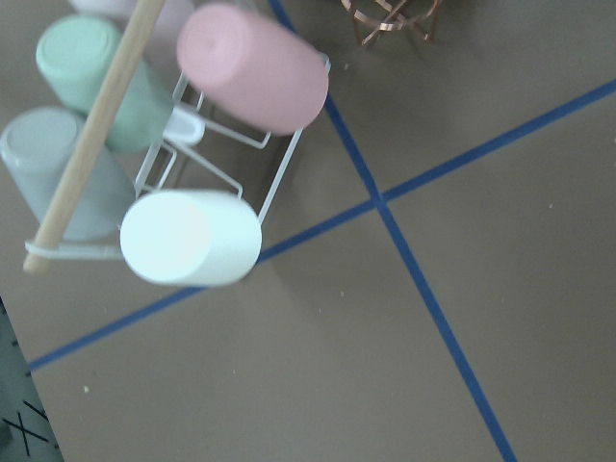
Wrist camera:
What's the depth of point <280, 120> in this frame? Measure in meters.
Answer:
It's about 0.333 m away.
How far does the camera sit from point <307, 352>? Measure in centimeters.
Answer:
About 40.9 cm.
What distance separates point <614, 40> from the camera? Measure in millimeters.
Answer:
Maybe 371 mm.
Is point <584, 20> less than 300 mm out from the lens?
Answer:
no
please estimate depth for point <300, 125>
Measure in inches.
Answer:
Estimated at 13.8 in.
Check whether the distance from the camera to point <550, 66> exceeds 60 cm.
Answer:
no
